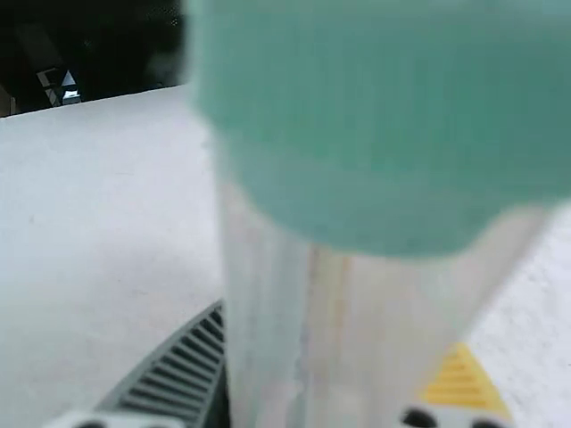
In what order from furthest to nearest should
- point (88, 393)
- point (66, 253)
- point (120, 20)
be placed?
point (120, 20)
point (66, 253)
point (88, 393)

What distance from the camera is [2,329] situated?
9.54 inches

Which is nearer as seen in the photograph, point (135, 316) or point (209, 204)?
point (135, 316)

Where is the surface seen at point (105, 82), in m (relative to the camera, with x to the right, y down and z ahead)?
(-0.253, -0.183, 0.569)

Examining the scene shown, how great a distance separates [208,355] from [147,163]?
282 millimetres

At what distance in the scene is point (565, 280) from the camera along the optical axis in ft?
0.856

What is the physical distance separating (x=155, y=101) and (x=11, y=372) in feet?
0.905

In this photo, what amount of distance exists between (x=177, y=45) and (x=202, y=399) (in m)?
0.550

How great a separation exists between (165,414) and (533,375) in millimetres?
218

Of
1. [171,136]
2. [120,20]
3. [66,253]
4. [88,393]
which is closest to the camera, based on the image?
[88,393]

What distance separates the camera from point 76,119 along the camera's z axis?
1.283 ft

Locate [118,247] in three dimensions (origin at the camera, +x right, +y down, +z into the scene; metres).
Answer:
(-0.117, 0.025, 0.284)

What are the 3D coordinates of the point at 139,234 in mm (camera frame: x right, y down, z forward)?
(-105, 16, 292)

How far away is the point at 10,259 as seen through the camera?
27.8 cm

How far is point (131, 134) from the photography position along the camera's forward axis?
0.374 m

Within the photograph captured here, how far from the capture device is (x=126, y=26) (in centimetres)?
51.4

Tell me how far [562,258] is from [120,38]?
0.539m

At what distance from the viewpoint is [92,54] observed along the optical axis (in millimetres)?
535

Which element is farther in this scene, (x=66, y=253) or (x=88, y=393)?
(x=66, y=253)

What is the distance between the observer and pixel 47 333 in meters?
0.240

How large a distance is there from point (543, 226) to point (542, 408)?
13.2 cm

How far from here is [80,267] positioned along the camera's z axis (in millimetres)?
272

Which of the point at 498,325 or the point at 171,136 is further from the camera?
the point at 171,136
